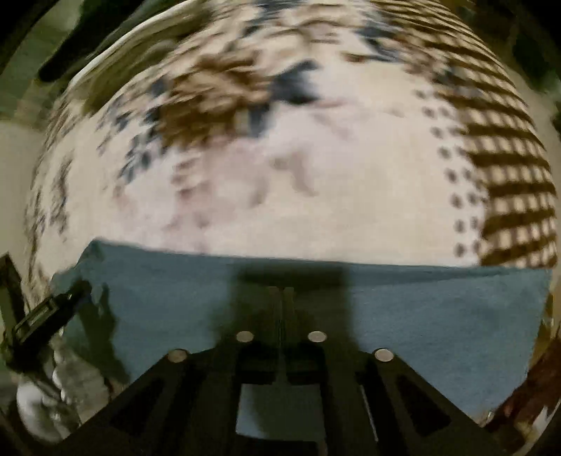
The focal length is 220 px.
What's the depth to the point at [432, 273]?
12.9 cm
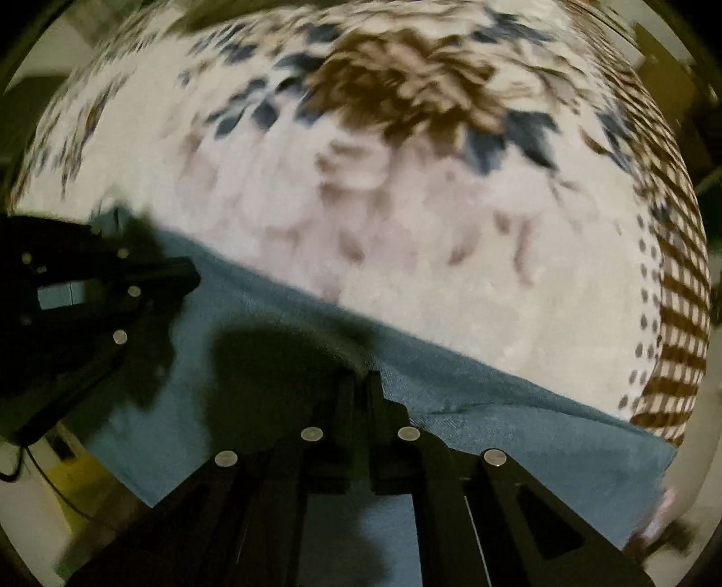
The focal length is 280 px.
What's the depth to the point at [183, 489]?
5.0 cm
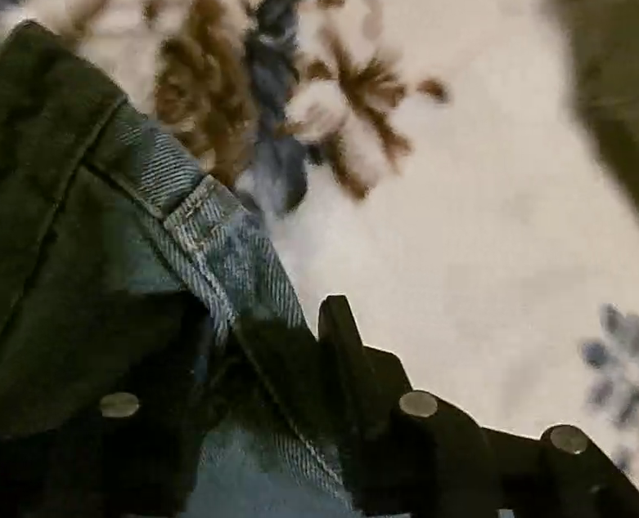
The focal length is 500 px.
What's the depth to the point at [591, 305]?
23.5 cm
